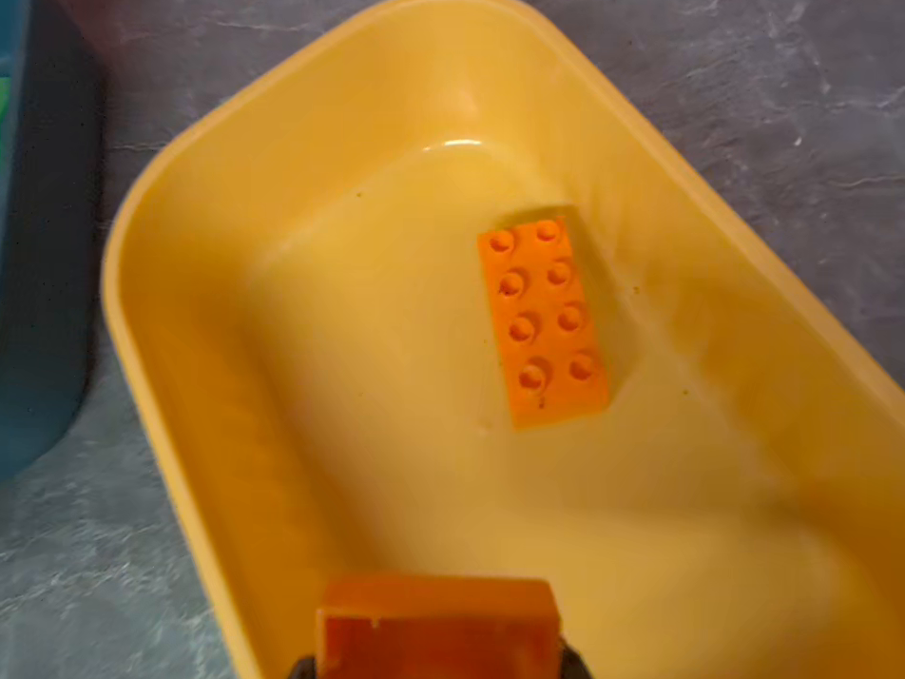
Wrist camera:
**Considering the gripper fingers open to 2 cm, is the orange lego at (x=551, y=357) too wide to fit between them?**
Yes.

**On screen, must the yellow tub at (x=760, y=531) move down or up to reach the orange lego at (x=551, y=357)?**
Up.

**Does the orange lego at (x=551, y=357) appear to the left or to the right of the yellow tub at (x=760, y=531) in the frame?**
Left.

